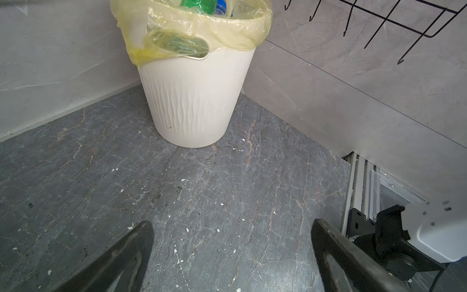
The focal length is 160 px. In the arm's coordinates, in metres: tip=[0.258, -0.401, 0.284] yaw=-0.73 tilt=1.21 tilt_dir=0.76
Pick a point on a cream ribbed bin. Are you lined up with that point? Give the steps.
Cream ribbed bin: at (195, 101)
Where the gripper would land if it went straight down: (203, 277)
Error right in the picture ~ -0.051 m
Error up in the picture ~ 0.235 m
Picture right, in the arm's axes = (cos(yaw), sin(yaw)) = (cos(-0.73), sin(-0.73)) = (0.745, -0.667)
Picture up, in the arm's axes = (-sin(yaw), cos(yaw)) = (0.667, 0.745)
Move = error right * picture right + error up * picture up = -0.051 * (0.745, -0.667) + 0.235 * (0.667, 0.745) = (0.119, 0.209) m
New position = tip + move = (0.258, -0.401) + (0.119, 0.209) = (0.377, -0.192) m
Distance to move = sqrt(0.119**2 + 0.209**2) = 0.241 m
Lined up (within 0.02 m)? 0.241 >= 0.02, so no
